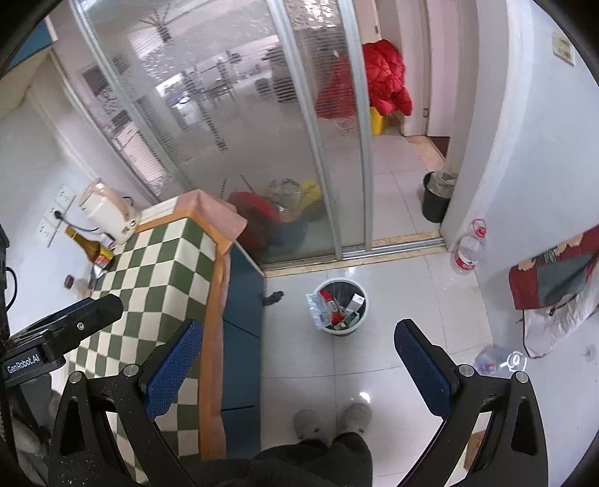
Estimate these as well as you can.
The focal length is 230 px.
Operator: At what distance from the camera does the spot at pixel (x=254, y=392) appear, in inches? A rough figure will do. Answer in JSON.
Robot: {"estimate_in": 36}
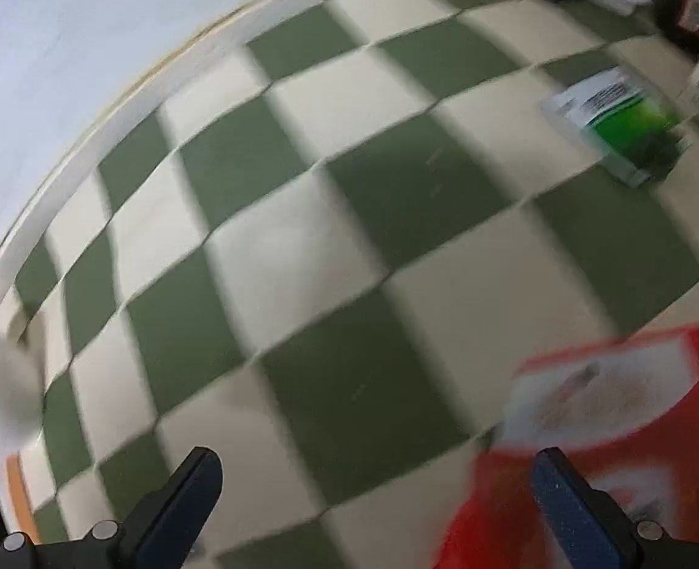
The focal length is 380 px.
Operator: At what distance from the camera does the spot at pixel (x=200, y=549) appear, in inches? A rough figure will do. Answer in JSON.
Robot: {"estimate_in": 7}
